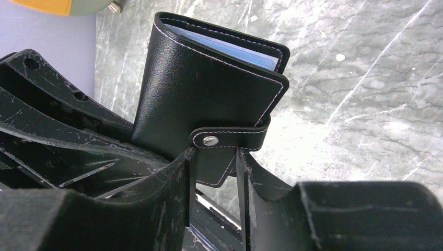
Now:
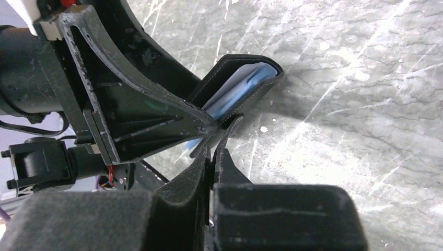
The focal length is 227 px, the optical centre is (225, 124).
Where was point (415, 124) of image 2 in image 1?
[431, 127]
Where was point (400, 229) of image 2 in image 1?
hidden
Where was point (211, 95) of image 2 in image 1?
moved
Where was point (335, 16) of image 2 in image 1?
[349, 30]
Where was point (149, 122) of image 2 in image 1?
moved
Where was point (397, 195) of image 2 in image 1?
hidden
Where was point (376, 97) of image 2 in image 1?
[392, 102]
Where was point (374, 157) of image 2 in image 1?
[393, 159]
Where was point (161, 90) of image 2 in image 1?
moved
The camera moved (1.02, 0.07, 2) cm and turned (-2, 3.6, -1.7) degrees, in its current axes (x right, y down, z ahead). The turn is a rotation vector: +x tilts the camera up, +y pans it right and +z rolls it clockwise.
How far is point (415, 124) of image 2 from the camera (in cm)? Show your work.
Same point in image 1: (431, 127)
Lens distortion: small
Corrected for the turn = (431, 127) rotated by (2, -3.6, 1.7) degrees = (406, 125)
Parallax in x = 406 - 415 = -9 px, too small to triangulate
Depth ≈ 15.8 cm
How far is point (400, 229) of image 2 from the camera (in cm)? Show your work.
Same point in image 1: hidden, so can't triangulate
Depth ≈ 16.8 cm
